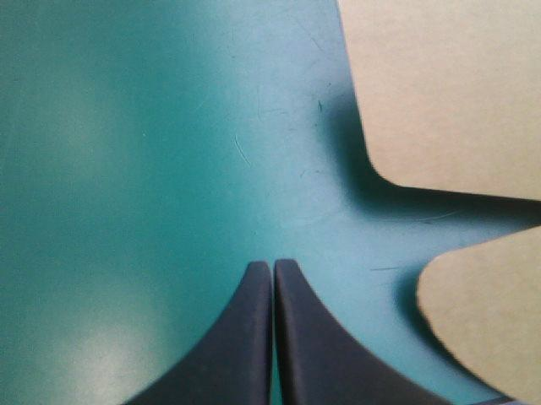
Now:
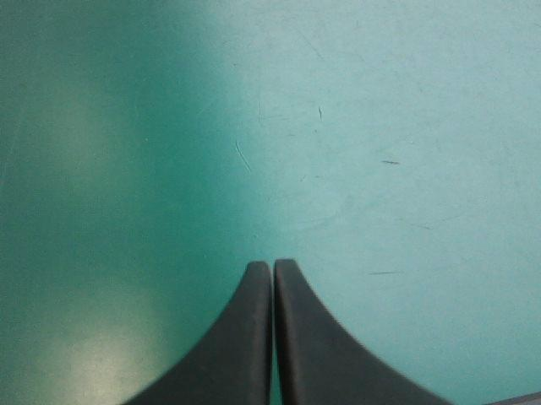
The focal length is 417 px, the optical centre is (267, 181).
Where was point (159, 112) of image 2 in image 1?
[156, 107]
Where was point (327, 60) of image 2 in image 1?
[327, 52]
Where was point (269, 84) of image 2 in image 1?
[268, 77]
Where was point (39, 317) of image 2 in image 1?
[38, 315]
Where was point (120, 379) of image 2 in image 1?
[120, 376]
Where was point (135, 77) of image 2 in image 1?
[132, 70]
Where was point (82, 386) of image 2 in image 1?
[83, 384]
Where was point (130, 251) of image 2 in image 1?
[129, 248]
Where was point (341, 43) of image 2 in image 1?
[342, 34]
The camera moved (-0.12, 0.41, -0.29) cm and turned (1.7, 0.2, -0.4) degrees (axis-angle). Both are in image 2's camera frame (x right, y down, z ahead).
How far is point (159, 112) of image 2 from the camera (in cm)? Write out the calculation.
In image 1: (156, 107)
Lens distortion: small
With the camera's turn undone = (156, 107) rotated by (-1.7, -0.2, 0.4) degrees = (155, 119)
Disparity in y = 119 - 112 = 7 px, too small to triangulate
Depth by eye ≈ 23.9 cm
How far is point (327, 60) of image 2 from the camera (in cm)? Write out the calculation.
In image 1: (327, 52)
Lens distortion: small
With the camera's turn undone = (327, 52) rotated by (-1.7, -0.2, 0.4) degrees = (326, 66)
Disparity in y = 66 - 60 = 6 px, too small to triangulate
Depth by eye ≈ 24.8 cm
